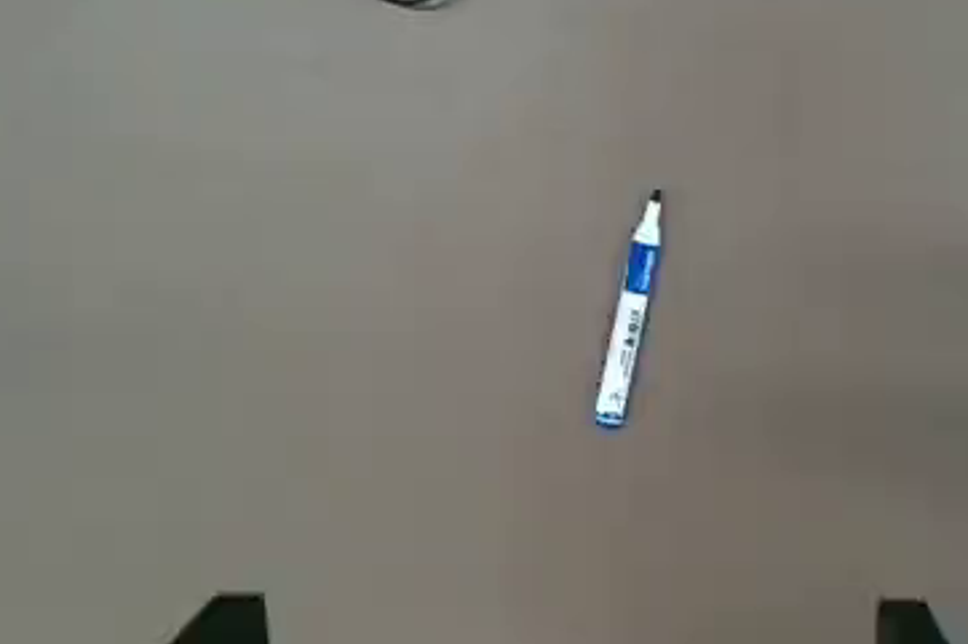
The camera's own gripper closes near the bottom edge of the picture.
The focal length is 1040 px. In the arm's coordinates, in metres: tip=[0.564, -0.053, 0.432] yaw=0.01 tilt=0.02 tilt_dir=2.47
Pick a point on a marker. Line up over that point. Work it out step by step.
Marker: at (629, 316)
Spot straight below the gripper: (644, 284)
Offset right in the picture ≈ -0.008 m
Offset up in the picture ≈ -0.018 m
Picture right, in the arm's axes = (cos(yaw), sin(yaw)) = (cos(0.01), sin(0.01)) = (1.000, 0.010)
Picture up, in the arm's axes = (-sin(yaw), cos(yaw)) = (-0.010, 1.000)
Move = offset right * picture right + offset up * picture up = -0.008 * (1.000, 0.010) + (-0.018) * (-0.010, 1.000) = (-0.008, -0.018) m
New position = tip + move = (0.564, -0.053) + (-0.008, -0.018) = (0.556, -0.071) m
Length of the move = sqrt((-0.008)^2 + (-0.018)^2) = 0.01970 m
Lined up before the move (within 0.02 m)? 0.01970 < 0.02, so yes
